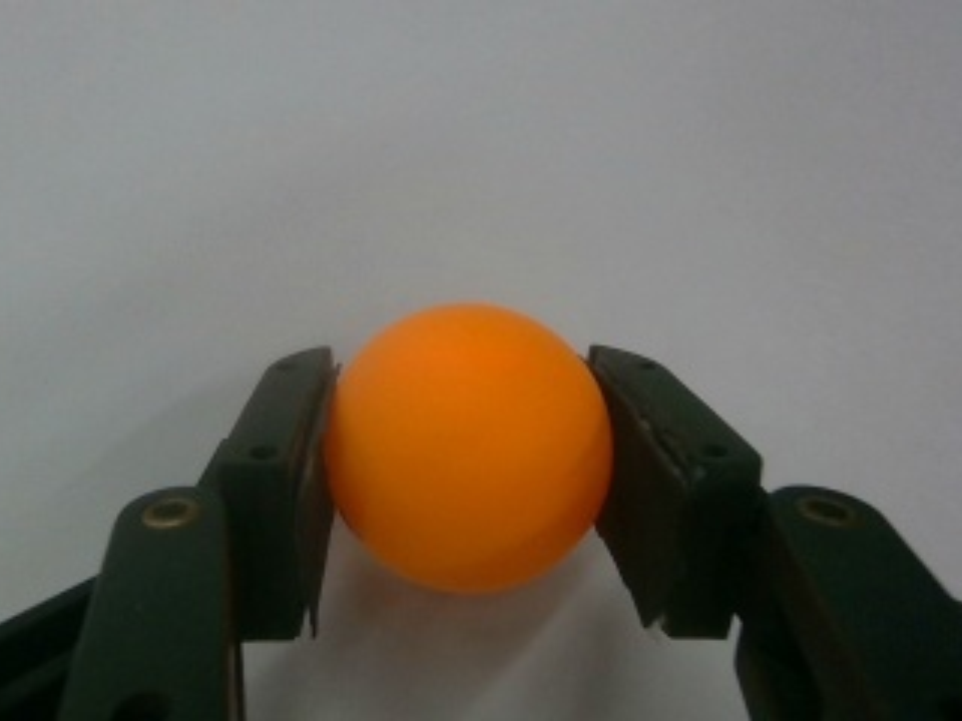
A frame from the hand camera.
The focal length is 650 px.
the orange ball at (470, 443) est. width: 3 cm
